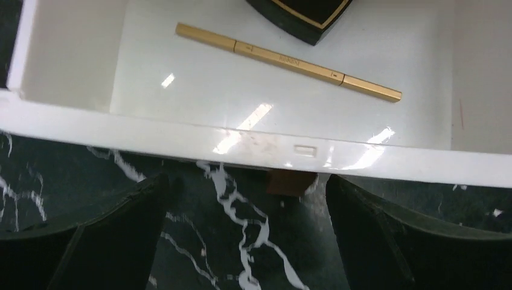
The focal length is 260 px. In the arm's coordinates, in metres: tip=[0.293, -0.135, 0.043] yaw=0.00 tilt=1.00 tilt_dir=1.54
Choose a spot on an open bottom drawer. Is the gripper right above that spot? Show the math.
Open bottom drawer: at (254, 147)
Where the gripper would land: (245, 178)
Error right in the image ≈ 0.001 m
Error up in the image ≈ 0.011 m
Image right, in the arm's axes = (cos(yaw), sin(yaw)) = (cos(0.00), sin(0.00)) = (1.000, 0.000)
Image up, in the arm's axes = (-sin(yaw), cos(yaw)) = (0.000, 1.000)
Move = error right × image right + error up × image up = 0.001 × (1.000, 0.000) + 0.011 × (0.000, 1.000) = (0.001, 0.011) m
Goal = tip + move = (0.293, -0.135) + (0.001, 0.011) = (0.294, -0.124) m
Distance to move = √(0.001² + 0.011²) = 0.011 m
Lined up (within 0.02 m)? 0.011 < 0.02, so yes
